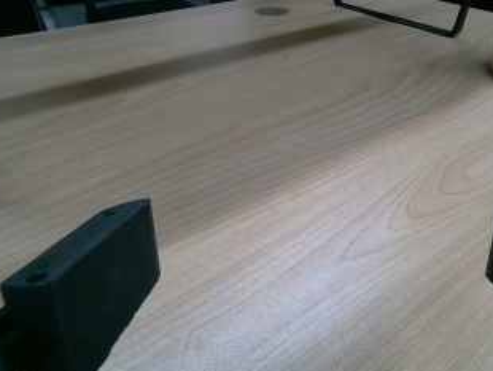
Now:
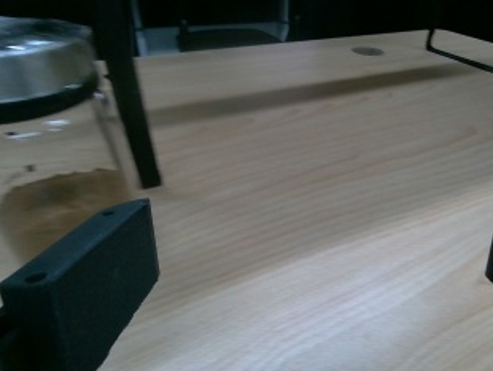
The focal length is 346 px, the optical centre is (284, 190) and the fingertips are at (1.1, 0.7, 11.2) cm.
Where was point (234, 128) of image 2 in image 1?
[98, 112]
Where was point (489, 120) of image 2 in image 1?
[385, 73]
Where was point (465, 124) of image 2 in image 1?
[360, 81]
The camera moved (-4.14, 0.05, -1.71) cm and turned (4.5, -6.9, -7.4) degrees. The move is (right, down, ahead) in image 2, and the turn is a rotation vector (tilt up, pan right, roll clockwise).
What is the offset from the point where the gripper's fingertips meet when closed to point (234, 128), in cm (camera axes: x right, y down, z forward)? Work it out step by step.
In image 1: (98, 112)
Lens distortion: small
Corrected for the turn = (98, 112) rotated by (-4.5, 6.9, 7.4) degrees = (160, 124)
Parallax in x = 160 - 234 = -74 px
Pixels from centre = 160 - 284 = -124 px
Depth = (focal length * move right - pixels from centre * move ahead) / parallax = (346 * (-4.14) - (-124) * (-1.71)) / (-74) = (-1432.44 - 212.04) / (-74) = -1644.48 / (-74) = 22.2 cm
Right of the camera = (x - centre x) * depth / focal length = (234 - 284) * 22.2 / 346 = -3.2 cm
Down from the camera = (y - centre y) * depth / focal length = (128 - 190) * 22.2 / 346 = -4.0 cm
From the fingertips = (right, down, depth) - fingertips = (-3.2, -4.0, 22.2) - (1.1, 0.7, 11.2) = (-4.3, -4.7, 11.0) cm
Would closing now pinch that exact spot? no
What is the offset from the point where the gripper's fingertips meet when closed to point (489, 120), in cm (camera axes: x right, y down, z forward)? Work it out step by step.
In image 1: (385, 73)
Lens distortion: small
Corrected for the turn = (385, 73) rotated by (-4.5, 6.9, 7.4) degrees = (442, 115)
Parallax in x = 442 - 489 = -47 px
Pixels from centre = 442 - 284 = 158 px
Depth = (focal length * move right - pixels from centre * move ahead) / parallax = (346 * (-4.14) - 158 * (-1.71)) / (-47) = (-1432.44 - (-270.18)) / (-47) = -1162.26 / (-47) = 24.7 cm
Right of the camera: about 14.8 cm
Down from the camera: about -5.1 cm
From the fingertips = (right, down, depth) - fingertips = (14.8, -5.1, 24.7) - (1.1, 0.7, 11.2) = (13.7, -5.8, 13.5) cm
Would closing now pinch that exact spot? no
